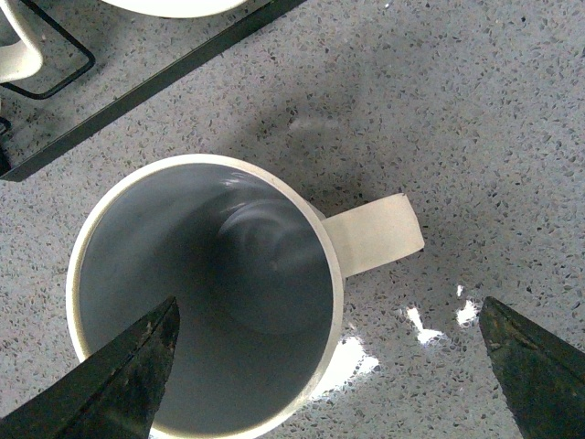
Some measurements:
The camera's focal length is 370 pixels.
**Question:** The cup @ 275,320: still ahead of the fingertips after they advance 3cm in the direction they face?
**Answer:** yes

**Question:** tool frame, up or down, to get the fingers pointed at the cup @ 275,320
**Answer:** down

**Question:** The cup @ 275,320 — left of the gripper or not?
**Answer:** yes

